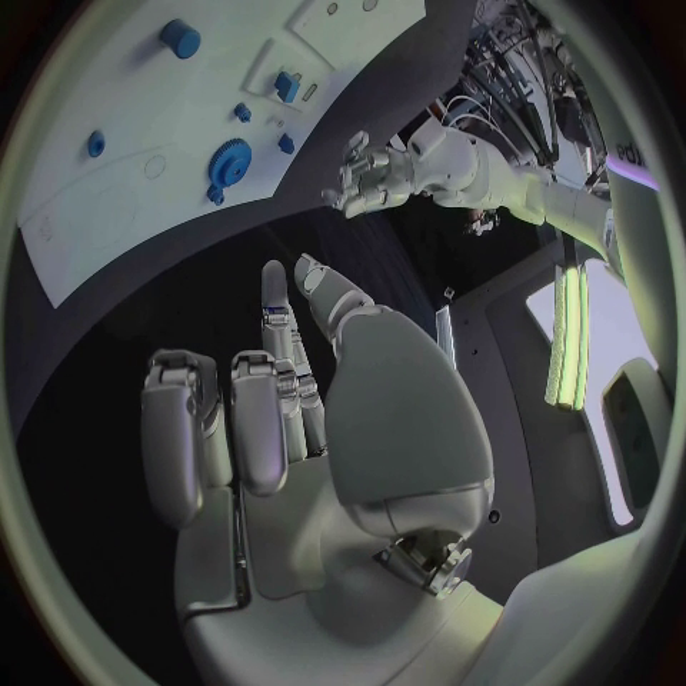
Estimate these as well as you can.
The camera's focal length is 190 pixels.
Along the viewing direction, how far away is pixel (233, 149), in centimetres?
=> About 16.8 centimetres.
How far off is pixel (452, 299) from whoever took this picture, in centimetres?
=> It's 258.6 centimetres away.
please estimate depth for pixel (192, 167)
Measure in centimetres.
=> It's roughly 15.0 centimetres from the lens.
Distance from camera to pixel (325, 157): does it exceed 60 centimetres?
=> No.
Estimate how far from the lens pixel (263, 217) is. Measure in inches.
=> 16.1 inches from the camera.
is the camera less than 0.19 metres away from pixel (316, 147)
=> No.
